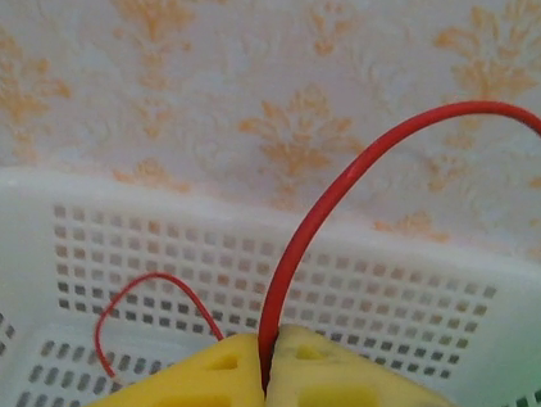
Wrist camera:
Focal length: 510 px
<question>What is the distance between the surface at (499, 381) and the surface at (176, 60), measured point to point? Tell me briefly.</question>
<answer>The surface at (499, 381) and the surface at (176, 60) sit about 25.1cm from each other.</answer>
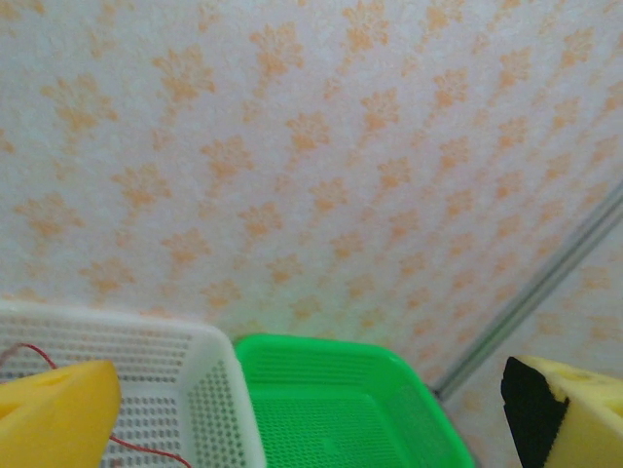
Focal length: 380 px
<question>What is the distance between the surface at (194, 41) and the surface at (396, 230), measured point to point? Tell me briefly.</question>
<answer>The surface at (194, 41) and the surface at (396, 230) sit about 37.1cm from each other.</answer>
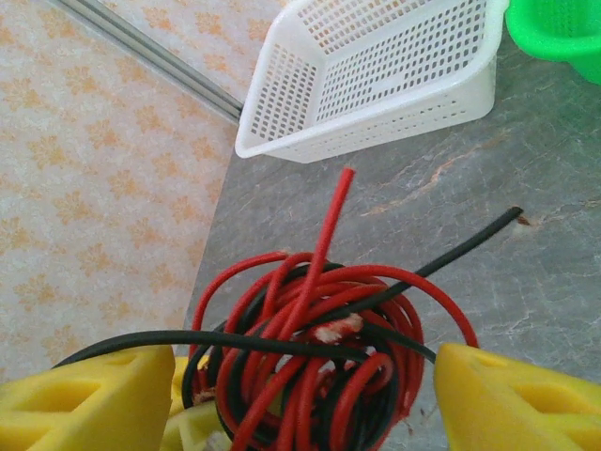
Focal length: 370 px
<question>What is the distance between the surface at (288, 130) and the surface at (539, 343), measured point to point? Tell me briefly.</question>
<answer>The surface at (288, 130) and the surface at (539, 343) sit about 41.3cm from each other.</answer>
